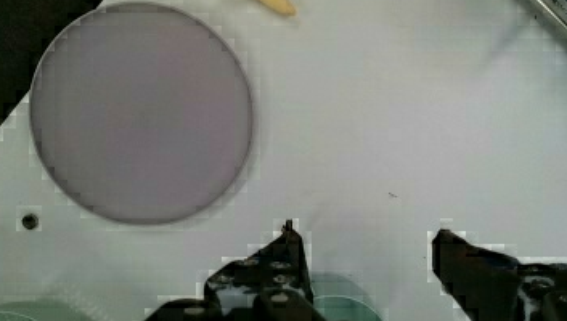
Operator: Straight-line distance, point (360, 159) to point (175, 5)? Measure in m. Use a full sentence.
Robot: In the real scene, point (360, 159) and point (175, 5) are separated by 0.255 metres, point to point.
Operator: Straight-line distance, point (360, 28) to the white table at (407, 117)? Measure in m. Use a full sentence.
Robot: In the real scene, point (360, 28) and the white table at (407, 117) are separated by 0.109 metres, point to point.
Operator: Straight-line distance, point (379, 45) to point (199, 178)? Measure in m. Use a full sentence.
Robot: In the real scene, point (379, 45) and point (199, 178) are separated by 0.239 metres, point to point.
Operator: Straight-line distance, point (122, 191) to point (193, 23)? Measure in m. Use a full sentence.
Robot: In the real scene, point (122, 191) and point (193, 23) are separated by 0.191 metres, point to point.
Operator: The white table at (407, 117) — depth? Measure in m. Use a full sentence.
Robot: The depth of the white table at (407, 117) is 0.533 metres.
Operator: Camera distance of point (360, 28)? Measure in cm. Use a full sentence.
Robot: The range from the camera to point (360, 28) is 53.5 centimetres.
